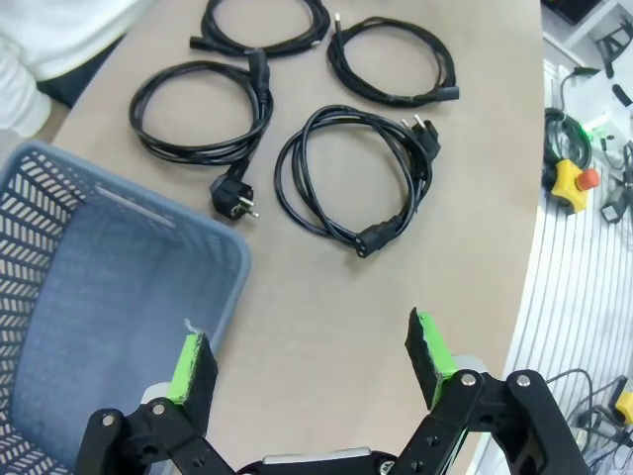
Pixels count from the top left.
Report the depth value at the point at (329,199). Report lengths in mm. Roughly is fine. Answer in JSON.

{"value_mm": 374}

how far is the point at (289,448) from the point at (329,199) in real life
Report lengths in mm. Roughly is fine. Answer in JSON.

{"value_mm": 260}

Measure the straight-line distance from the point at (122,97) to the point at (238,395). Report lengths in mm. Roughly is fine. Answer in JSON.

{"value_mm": 360}

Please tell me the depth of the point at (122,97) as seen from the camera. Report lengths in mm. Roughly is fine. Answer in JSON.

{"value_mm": 360}

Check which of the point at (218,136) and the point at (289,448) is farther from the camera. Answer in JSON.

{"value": "point at (218,136)"}

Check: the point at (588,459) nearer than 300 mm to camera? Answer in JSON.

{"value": false}

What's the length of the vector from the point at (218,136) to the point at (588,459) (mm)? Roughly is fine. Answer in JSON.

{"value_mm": 868}

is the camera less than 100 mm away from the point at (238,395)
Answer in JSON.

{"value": false}

